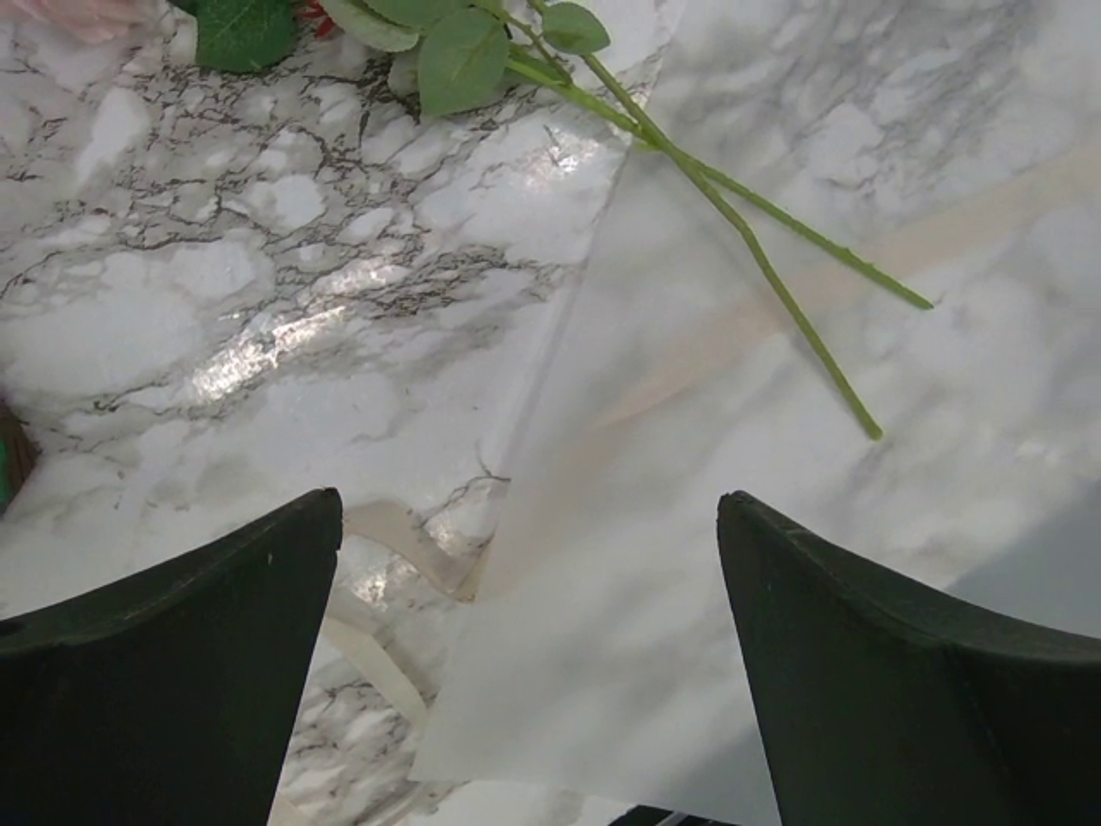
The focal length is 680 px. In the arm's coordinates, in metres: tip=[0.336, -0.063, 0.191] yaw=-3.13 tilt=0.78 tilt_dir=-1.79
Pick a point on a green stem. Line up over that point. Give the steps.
Green stem: at (651, 129)
Going straight down, the gripper lands at: (462, 418)
Error right in the picture ~ 0.087 m
Error up in the picture ~ 0.132 m
Picture right, in the arm's axes = (cos(yaw), sin(yaw)) = (cos(-3.13), sin(-3.13)) = (-1.000, -0.012)
Picture up, in the arm's axes = (-sin(yaw), cos(yaw)) = (0.012, -1.000)
Move = error right * picture right + error up * picture up = 0.087 * (-1.000, -0.012) + 0.132 * (0.012, -1.000) = (-0.085, -0.133) m
New position = tip + move = (0.336, -0.063) + (-0.085, -0.133) = (0.251, -0.196) m
Distance to move = sqrt((-0.085)**2 + (-0.133)**2) = 0.158 m
Lined up already (within 0.02 m)? 0.158 >= 0.02, so no
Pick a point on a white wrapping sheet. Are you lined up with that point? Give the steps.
White wrapping sheet: at (919, 128)
Going straight down, the gripper lands at: (462, 418)
Error right in the picture ~ 0.236 m
Error up in the picture ~ 0.144 m
Picture right, in the arm's axes = (cos(yaw), sin(yaw)) = (cos(-3.13), sin(-3.13)) = (-1.000, -0.012)
Picture up, in the arm's axes = (-sin(yaw), cos(yaw)) = (0.012, -1.000)
Move = error right * picture right + error up * picture up = 0.236 * (-1.000, -0.012) + 0.144 * (0.012, -1.000) = (-0.234, -0.147) m
New position = tip + move = (0.336, -0.063) + (-0.234, -0.147) = (0.102, -0.210) m
Distance to move = sqrt((-0.234)**2 + (-0.147)**2) = 0.276 m
Lined up (within 0.02 m)? 0.276 >= 0.02, so no
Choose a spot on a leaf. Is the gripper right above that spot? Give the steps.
Leaf: at (465, 50)
Going straight down, the gripper lands at: (462, 418)
Error right in the picture ~ 0.000 m
Error up in the picture ~ 0.146 m
Picture right, in the arm's axes = (cos(yaw), sin(yaw)) = (cos(-3.13), sin(-3.13)) = (-1.000, -0.012)
Picture up, in the arm's axes = (-sin(yaw), cos(yaw)) = (0.012, -1.000)
Move = error right * picture right + error up * picture up = 0.000 * (-1.000, -0.012) + 0.146 * (0.012, -1.000) = (0.002, -0.146) m
New position = tip + move = (0.336, -0.063) + (0.002, -0.146) = (0.338, -0.209) m
Distance to move = sqrt(0.002**2 + (-0.146)**2) = 0.146 m
Lined up (within 0.02 m)? 0.146 >= 0.02, so no
